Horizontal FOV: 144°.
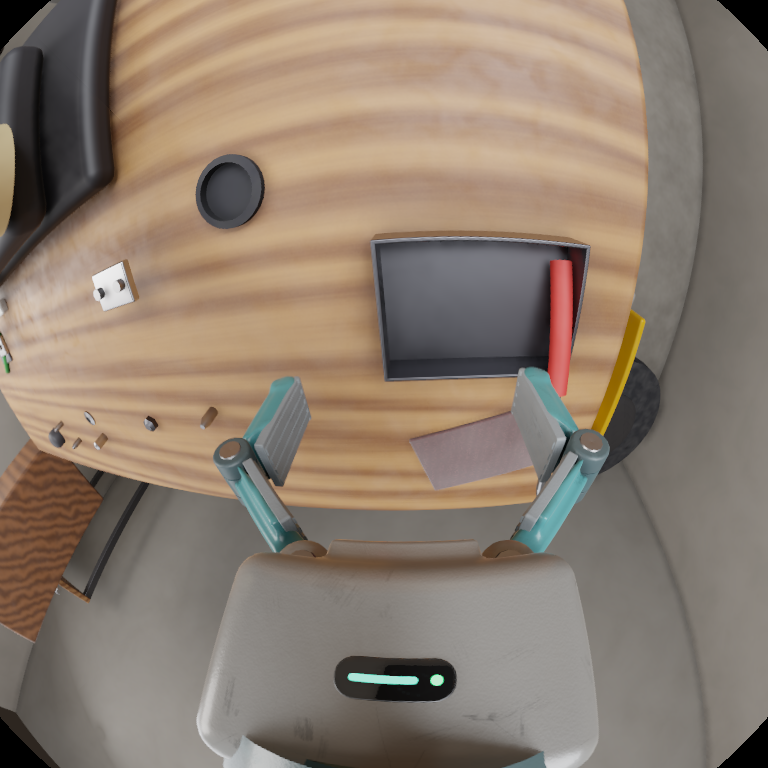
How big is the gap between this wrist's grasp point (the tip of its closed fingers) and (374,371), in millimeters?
118

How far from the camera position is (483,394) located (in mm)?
257

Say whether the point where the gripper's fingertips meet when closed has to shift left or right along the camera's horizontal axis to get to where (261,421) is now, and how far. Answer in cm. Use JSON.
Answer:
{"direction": "left", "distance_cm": 5.7}

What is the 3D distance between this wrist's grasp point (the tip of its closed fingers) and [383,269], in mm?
103

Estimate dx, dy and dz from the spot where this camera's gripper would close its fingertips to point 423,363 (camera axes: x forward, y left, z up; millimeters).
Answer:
(95, -19, 20)

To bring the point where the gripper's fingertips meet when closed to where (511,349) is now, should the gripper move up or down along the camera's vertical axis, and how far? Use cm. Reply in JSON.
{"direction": "up", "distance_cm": 3.1}

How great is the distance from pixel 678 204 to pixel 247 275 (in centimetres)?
144.7

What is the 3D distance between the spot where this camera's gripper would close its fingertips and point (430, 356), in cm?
10.5

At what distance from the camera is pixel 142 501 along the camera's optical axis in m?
1.43

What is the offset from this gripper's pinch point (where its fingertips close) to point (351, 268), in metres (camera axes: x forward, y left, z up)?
(0.067, 0.034, 0.085)

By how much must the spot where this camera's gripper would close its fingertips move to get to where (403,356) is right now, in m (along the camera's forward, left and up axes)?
(0.101, -0.004, 0.026)

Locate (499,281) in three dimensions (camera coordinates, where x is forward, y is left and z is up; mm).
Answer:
(196, -81, 72)

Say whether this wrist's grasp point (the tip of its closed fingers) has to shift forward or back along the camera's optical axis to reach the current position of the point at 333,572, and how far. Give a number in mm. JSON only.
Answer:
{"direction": "back", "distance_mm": 86}

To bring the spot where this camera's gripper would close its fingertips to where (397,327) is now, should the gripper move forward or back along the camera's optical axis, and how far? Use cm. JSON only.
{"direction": "forward", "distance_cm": 8.7}

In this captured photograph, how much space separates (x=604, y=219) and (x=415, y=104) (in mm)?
153

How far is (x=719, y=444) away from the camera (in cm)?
66.8

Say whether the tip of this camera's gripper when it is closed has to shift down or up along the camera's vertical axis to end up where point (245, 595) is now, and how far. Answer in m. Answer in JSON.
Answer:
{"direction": "down", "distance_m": 0.036}

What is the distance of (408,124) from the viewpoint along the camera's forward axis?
0.467 ft

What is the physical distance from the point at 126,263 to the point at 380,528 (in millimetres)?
1392

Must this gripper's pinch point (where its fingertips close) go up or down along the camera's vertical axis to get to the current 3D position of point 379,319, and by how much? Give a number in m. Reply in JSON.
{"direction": "up", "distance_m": 0.045}
